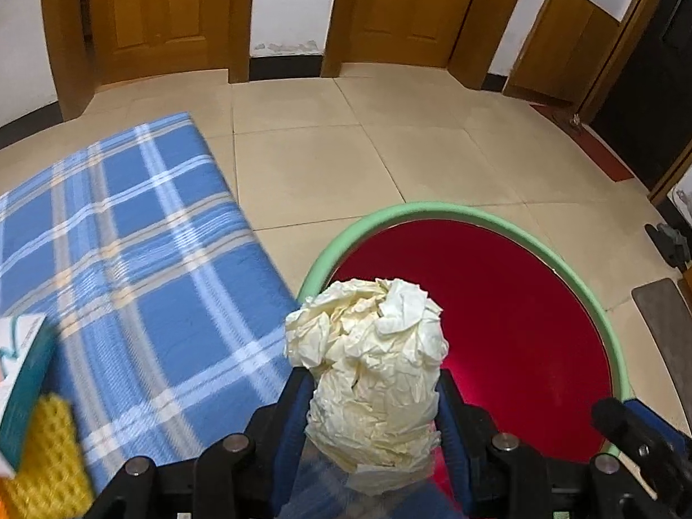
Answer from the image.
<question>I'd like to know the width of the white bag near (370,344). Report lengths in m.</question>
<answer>0.040 m</answer>
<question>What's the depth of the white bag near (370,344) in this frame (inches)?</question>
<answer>4.0 in</answer>
